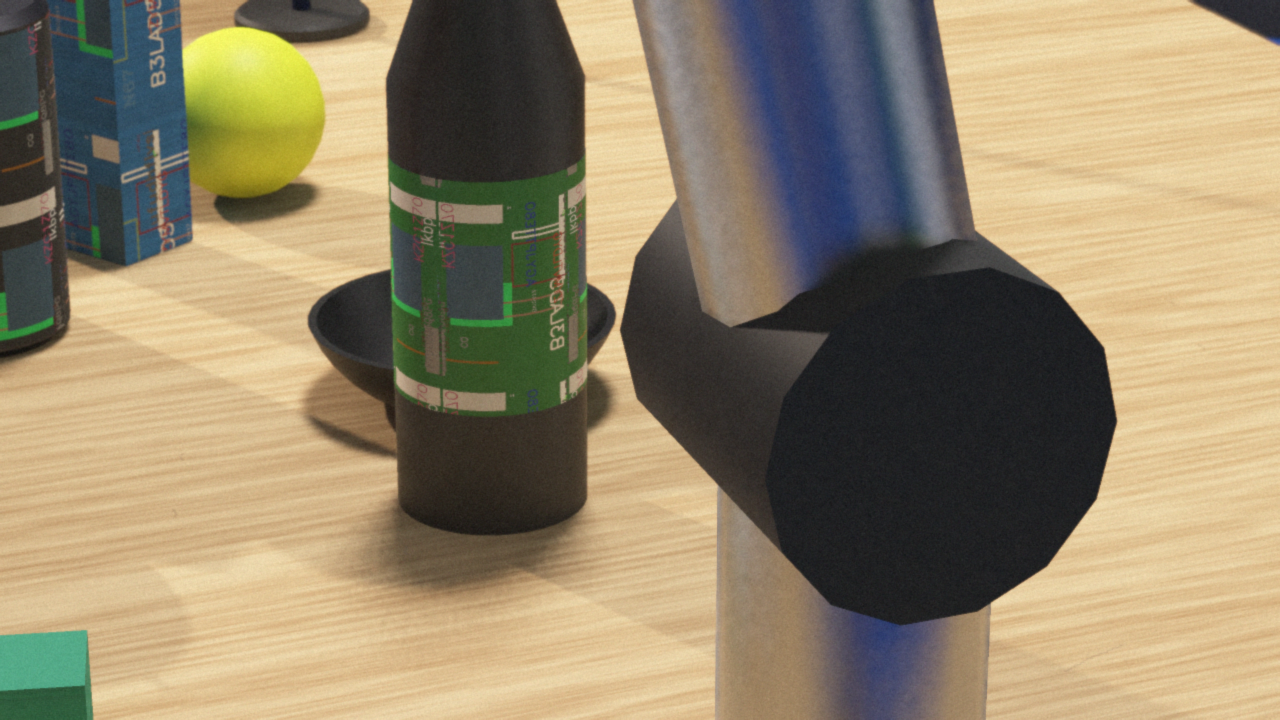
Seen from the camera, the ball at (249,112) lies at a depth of 124 centimeters.
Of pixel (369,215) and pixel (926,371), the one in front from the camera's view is pixel (926,371).
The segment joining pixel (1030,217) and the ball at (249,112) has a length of 31 centimeters.
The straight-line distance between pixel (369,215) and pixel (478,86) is 33 centimeters.
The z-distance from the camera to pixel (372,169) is 131 centimeters.
